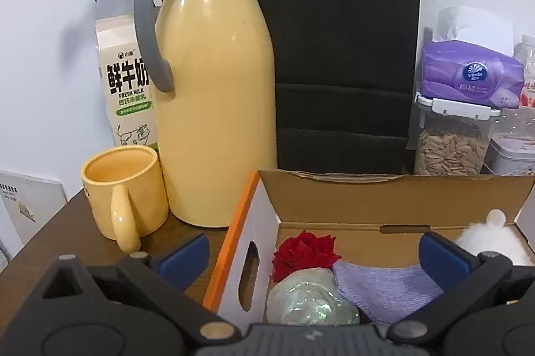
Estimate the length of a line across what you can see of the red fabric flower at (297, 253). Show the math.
Physical size ≈ 5.5 cm
Opposite edges: (272, 260), (334, 245)
Size in pixels = √((334 − 272)² + (260 − 245)²) = 64 px
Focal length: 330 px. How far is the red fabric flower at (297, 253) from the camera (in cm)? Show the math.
Distance from the camera = focal length × physical size / size in pixels = 330 × 5.5 / 64 = 28.4 cm
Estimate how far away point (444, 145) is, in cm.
41.8
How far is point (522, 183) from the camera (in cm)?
32.7
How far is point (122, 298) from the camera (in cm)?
7.9
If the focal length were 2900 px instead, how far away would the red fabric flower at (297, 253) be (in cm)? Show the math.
Distance from the camera = focal length × physical size / size in pixels = 2900 × 5.5 / 64 = 249.2 cm
